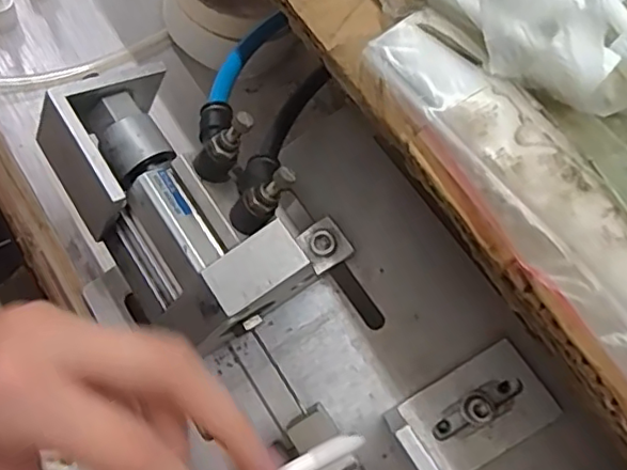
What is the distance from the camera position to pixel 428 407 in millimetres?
276

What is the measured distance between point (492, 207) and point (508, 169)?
13 millimetres

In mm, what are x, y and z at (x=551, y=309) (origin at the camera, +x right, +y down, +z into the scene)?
(66, 21, 196)

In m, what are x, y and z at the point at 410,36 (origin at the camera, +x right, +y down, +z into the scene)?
(0.031, -0.067, 0.214)

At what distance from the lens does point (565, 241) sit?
19.0cm

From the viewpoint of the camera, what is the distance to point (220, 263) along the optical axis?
0.23m

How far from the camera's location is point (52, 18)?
36.5 centimetres

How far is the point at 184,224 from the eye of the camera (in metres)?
0.23

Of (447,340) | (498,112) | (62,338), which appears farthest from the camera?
(447,340)

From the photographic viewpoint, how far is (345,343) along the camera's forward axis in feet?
0.94

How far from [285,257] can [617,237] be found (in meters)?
0.10

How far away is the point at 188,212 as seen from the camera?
240 millimetres

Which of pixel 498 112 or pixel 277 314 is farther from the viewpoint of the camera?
pixel 277 314

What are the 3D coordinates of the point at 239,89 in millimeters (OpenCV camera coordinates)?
(-47, -90, 374)

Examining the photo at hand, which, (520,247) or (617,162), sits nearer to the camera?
(520,247)

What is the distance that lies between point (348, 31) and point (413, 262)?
0.364 ft

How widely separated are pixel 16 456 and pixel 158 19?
0.950 ft

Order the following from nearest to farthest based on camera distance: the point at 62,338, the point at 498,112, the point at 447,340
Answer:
the point at 62,338 → the point at 498,112 → the point at 447,340

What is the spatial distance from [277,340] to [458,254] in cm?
8.8

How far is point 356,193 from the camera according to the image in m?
0.30

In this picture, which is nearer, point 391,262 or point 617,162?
point 617,162

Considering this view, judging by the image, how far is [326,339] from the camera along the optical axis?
288 mm

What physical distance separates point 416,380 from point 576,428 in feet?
0.20
